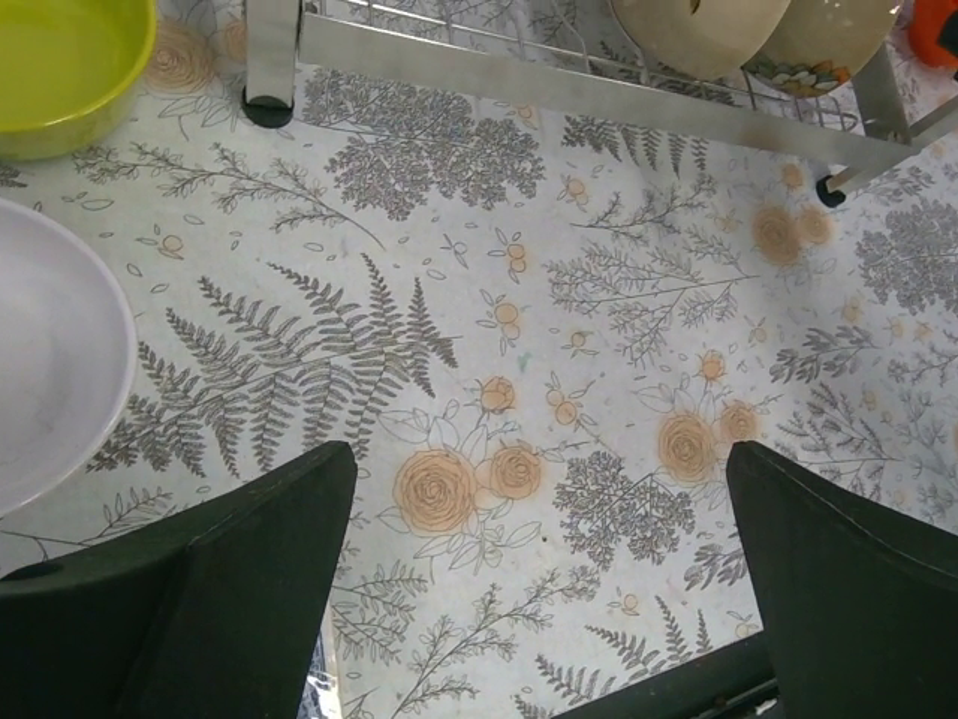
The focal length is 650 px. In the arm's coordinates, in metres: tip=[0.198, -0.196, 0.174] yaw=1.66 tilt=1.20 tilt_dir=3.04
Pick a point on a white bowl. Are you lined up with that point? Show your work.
White bowl: pixel (24, 315)
Going straight down, the gripper lands at: (392, 498)
Error right in the image ≈ -0.146 m
Error up in the image ≈ 0.063 m
Image right, in the arm's axes = (cos(yaw), sin(yaw)) = (cos(1.66), sin(1.66)) = (-0.089, 0.996)
Image up, in the arm's axes = (-sin(yaw), cos(yaw)) = (-0.996, -0.089)
Move = error right · image right + error up · image up = -0.146 · (-0.089, 0.996) + 0.063 · (-0.996, -0.089) = (-0.050, -0.151) m
New position = tip + move = (0.198, -0.196) + (-0.050, -0.151) = (0.148, -0.347) m
Distance to move = √((-0.050)² + (-0.151)²) = 0.159 m
Lined up (within 0.02 m)? 0.159 ≥ 0.02, so no
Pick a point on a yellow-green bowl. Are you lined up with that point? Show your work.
Yellow-green bowl: pixel (29, 63)
Going straight down, the gripper lands at: (392, 498)
Error right in the image ≈ -0.164 m
Error up in the image ≈ 0.171 m
Image right, in the arm's axes = (cos(yaw), sin(yaw)) = (cos(1.66), sin(1.66)) = (-0.089, 0.996)
Image up, in the arm's axes = (-sin(yaw), cos(yaw)) = (-0.996, -0.089)
Move = error right · image right + error up · image up = -0.164 · (-0.089, 0.996) + 0.171 · (-0.996, -0.089) = (-0.156, -0.179) m
New position = tip + move = (0.198, -0.196) + (-0.156, -0.179) = (0.042, -0.375) m
Distance to move = √((-0.156)² + (-0.179)²) = 0.237 m
Lined up (within 0.02 m)? 0.237 ≥ 0.02, so no
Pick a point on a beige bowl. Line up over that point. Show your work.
Beige bowl: pixel (830, 33)
Going straight down, the gripper lands at: (392, 498)
Error right in the image ≈ 0.189 m
Error up in the image ≈ 0.239 m
Image right, in the arm's axes = (cos(yaw), sin(yaw)) = (cos(1.66), sin(1.66)) = (-0.089, 0.996)
Image up, in the arm's axes = (-sin(yaw), cos(yaw)) = (-0.996, -0.089)
Move = error right · image right + error up · image up = 0.189 · (-0.089, 0.996) + 0.239 · (-0.996, -0.089) = (-0.255, 0.167) m
New position = tip + move = (0.198, -0.196) + (-0.255, 0.167) = (-0.057, -0.029) m
Distance to move = √((-0.255)² + 0.167²) = 0.305 m
Lined up before moving (within 0.02 m)? 0.305 ≥ 0.02, so no
